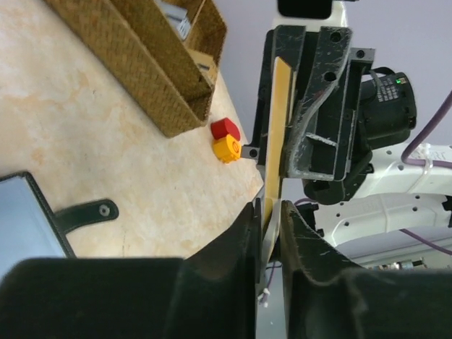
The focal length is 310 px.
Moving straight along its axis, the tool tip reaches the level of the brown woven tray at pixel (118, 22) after 250 mm.
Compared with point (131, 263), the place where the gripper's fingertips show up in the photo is higher.
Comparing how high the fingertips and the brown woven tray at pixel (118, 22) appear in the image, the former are lower.
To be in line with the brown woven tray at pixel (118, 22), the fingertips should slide 162 mm left.
